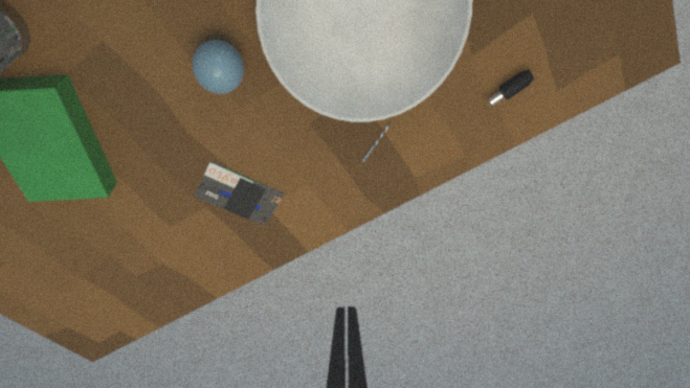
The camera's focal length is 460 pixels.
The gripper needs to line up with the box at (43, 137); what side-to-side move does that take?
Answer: Left 27.8 cm.
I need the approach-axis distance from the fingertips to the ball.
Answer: 29.5 cm.
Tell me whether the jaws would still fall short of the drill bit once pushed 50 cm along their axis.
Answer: No.
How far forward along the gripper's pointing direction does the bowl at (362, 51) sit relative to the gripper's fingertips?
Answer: 33.6 cm.
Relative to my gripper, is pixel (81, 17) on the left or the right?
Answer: Left.
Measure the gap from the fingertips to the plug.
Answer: 37.3 cm.
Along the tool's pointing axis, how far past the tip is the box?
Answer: 30.1 cm.
